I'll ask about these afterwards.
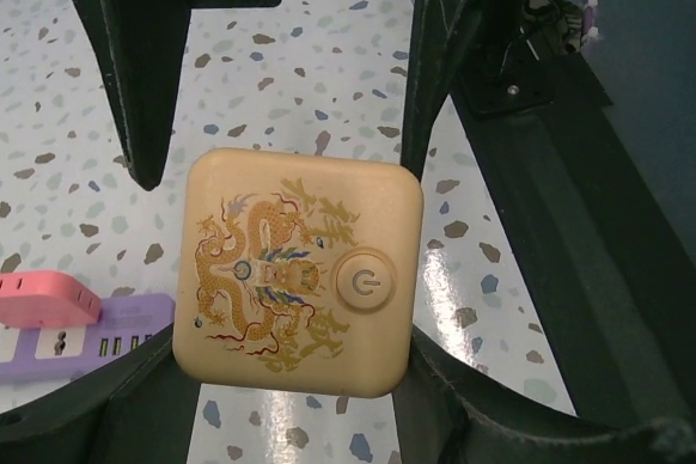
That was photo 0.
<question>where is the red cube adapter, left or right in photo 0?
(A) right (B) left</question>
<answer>(B) left</answer>
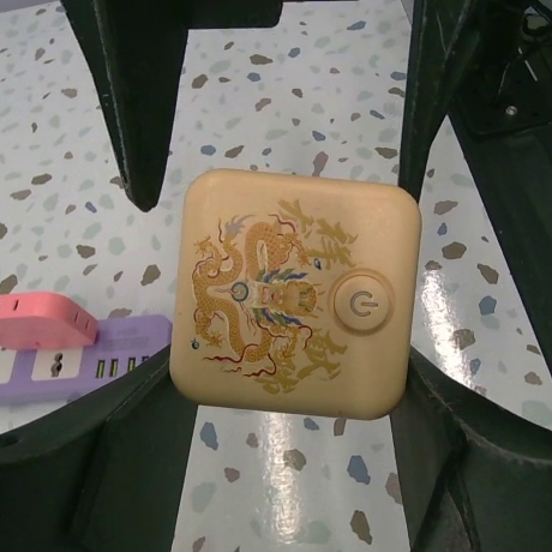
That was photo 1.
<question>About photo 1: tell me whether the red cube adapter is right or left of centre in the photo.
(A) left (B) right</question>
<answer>(A) left</answer>
